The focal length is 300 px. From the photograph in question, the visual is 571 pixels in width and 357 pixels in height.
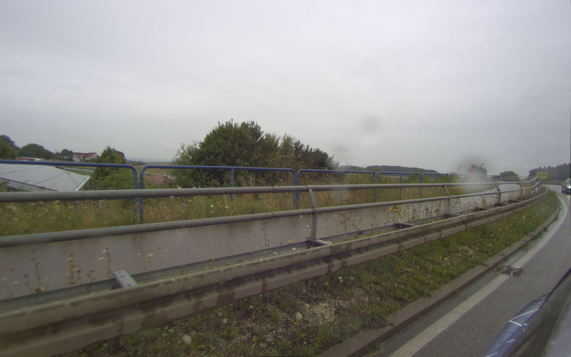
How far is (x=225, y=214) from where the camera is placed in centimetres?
658

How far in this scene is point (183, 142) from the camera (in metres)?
31.2

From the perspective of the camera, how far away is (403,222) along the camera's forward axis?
6.48 metres

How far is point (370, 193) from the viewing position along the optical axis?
10.9 m

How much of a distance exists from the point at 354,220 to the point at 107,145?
58.7m

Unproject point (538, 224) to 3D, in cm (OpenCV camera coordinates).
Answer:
(659, 123, 757)

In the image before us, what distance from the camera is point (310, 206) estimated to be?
8.10 metres

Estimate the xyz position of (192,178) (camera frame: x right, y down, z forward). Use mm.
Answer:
(-8417, 315, 27834)

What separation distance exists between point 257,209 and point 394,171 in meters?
6.88

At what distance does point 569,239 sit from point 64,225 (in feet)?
35.0

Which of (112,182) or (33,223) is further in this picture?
(112,182)

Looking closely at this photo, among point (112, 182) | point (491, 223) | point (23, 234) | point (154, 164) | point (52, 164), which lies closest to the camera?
point (23, 234)

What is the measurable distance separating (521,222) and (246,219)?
295 inches

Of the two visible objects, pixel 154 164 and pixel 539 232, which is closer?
pixel 154 164

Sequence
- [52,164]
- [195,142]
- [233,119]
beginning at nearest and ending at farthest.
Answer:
[52,164]
[195,142]
[233,119]

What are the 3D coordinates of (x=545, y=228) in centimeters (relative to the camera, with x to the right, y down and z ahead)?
(745, 146, 833)

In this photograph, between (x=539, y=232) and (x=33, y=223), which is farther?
(x=539, y=232)

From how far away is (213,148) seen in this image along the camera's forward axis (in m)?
29.9

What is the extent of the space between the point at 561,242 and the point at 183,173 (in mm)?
27306

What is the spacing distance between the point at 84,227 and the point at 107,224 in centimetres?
38

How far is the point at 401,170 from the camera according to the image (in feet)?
38.1

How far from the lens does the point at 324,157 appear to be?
128 feet

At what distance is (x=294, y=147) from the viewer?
122 ft
